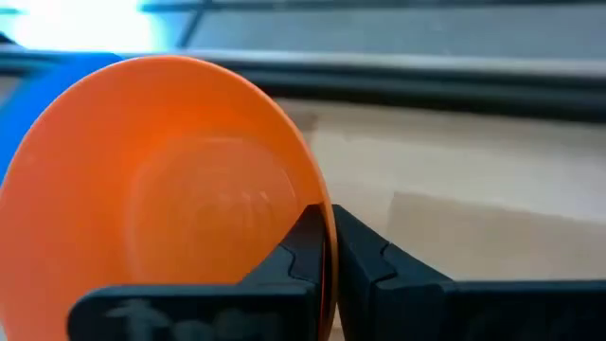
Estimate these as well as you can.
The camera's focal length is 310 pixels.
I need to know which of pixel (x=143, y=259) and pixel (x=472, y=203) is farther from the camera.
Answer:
pixel (x=472, y=203)
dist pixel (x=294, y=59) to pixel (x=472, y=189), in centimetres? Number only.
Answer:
13.7
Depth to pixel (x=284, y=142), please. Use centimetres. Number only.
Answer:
11.6
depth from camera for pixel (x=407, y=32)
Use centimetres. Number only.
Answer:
115.3
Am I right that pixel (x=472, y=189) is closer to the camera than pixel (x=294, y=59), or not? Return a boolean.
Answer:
True
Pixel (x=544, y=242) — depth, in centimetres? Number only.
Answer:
14.6
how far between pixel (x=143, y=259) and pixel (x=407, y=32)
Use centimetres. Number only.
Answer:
124.6
